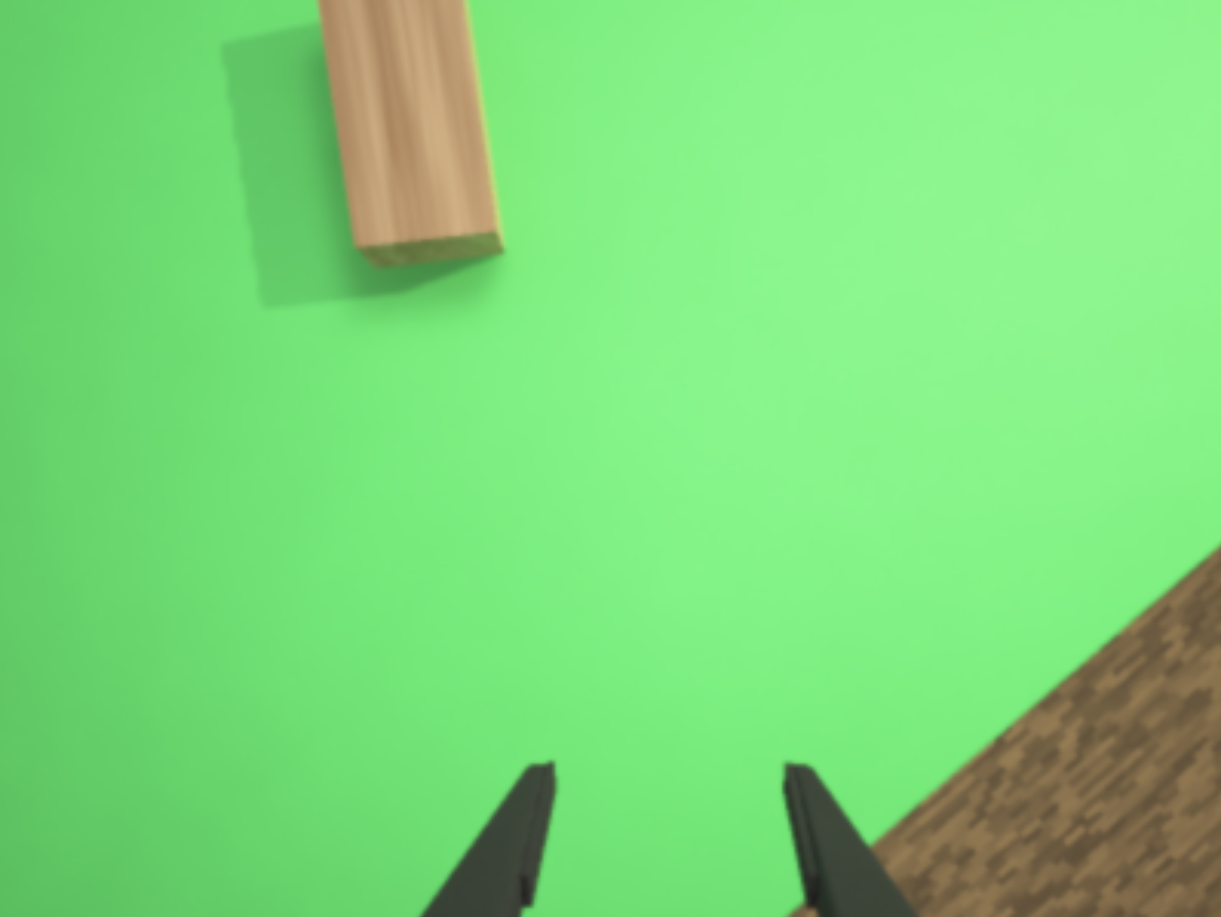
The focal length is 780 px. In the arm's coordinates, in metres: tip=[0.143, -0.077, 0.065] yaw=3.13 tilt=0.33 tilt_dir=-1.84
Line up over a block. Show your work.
Block: at (409, 115)
Where the gripper would land: (643, 671)
Offset right in the image ≈ -0.057 m
Offset up in the image ≈ 0.136 m
Image right, in the arm's axes = (cos(yaw), sin(yaw)) = (cos(3.13), sin(3.13)) = (-1.000, 0.012)
Image up, in the arm's axes = (-sin(yaw), cos(yaw)) = (-0.012, -1.000)
Move = offset right * image right + offset up * image up = -0.057 * (-1.000, 0.012) + 0.136 * (-0.012, -1.000) = (0.055, -0.137) m
Target = tip + move = (0.143, -0.077) + (0.055, -0.137) = (0.198, -0.214) m
Length of the move = sqrt(0.055^2 + (-0.137)^2) = 0.148 m
Lined up before moving (within 0.02 m)? 0.148 >= 0.02, so no
